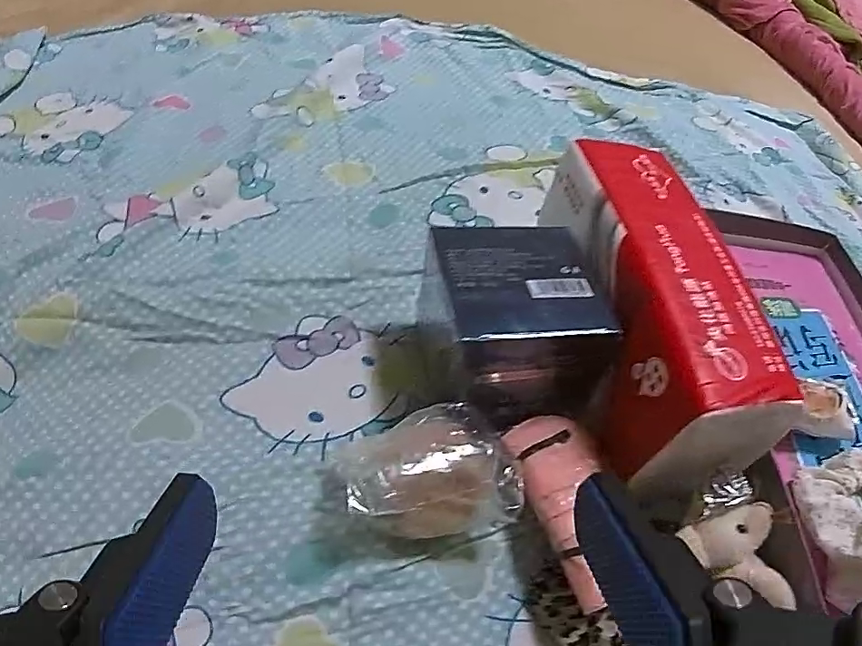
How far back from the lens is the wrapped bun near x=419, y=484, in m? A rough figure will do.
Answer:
It's 0.21 m away.
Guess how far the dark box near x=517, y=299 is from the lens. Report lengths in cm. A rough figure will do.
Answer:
Maybe 23 cm.
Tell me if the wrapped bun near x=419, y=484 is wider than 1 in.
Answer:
yes
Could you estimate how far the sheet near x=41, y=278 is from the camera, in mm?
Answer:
Its depth is about 266 mm.
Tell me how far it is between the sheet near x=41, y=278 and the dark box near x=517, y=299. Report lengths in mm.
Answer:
It comes to 255 mm.
